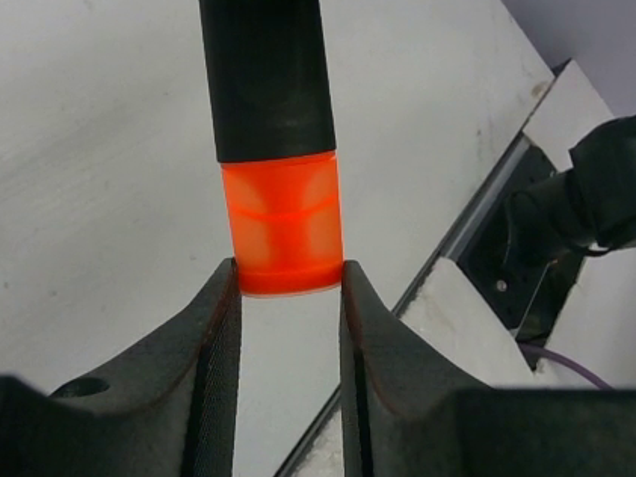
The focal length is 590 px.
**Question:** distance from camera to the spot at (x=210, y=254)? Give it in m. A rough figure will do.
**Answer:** 0.33 m

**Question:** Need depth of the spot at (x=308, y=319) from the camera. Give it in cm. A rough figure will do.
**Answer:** 36 cm

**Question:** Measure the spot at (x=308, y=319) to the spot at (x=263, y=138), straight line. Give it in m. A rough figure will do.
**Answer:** 0.24 m

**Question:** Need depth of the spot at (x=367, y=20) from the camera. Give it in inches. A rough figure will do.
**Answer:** 19 in

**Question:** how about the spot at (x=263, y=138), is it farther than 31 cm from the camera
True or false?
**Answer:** False

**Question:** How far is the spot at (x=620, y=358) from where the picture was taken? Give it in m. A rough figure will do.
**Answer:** 0.54 m

